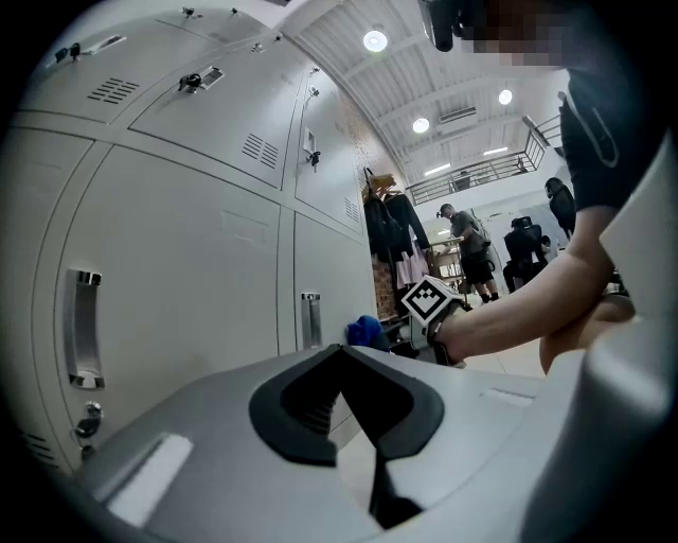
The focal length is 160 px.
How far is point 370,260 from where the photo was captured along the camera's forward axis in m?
0.485

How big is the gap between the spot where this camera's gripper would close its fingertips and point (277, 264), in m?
0.165

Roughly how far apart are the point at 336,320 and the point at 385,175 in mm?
1492

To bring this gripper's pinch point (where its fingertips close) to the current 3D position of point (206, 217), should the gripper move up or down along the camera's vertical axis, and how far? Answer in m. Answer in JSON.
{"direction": "up", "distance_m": 0.116}

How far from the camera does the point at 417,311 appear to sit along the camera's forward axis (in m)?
0.244

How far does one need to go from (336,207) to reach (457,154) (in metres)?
5.803

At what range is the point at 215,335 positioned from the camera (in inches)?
5.55

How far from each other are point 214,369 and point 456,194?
18.583 feet

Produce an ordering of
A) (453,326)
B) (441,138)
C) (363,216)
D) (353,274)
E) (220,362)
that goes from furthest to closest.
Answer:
(441,138) > (363,216) > (353,274) > (453,326) > (220,362)

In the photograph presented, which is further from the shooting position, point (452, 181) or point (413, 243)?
point (452, 181)

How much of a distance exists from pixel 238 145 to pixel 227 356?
0.308 metres

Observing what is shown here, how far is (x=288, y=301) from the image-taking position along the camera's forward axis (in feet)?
0.754

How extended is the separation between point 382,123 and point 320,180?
198.36 inches

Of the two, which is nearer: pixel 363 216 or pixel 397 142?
pixel 363 216

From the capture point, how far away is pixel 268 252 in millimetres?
218

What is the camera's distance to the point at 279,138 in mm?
272

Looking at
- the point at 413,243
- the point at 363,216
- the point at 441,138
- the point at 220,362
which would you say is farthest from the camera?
the point at 441,138

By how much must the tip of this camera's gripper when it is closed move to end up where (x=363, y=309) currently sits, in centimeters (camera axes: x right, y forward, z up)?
(5.4, 28.8, -4.7)

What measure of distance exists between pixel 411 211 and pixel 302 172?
1449 millimetres

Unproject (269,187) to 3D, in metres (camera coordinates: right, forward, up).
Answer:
(-0.117, 0.238, 0.139)

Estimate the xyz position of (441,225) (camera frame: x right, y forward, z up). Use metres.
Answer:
(2.863, 3.984, 1.261)

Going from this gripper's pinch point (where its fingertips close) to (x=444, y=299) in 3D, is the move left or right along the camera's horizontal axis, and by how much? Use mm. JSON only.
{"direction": "right", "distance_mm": 156}

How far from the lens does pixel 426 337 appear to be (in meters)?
0.219

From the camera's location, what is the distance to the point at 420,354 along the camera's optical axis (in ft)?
0.773

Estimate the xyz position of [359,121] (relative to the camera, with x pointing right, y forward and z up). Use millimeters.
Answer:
(451, 2819, 3350)

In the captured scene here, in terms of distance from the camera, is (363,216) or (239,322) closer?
(239,322)

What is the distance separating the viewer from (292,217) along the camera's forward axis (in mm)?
268
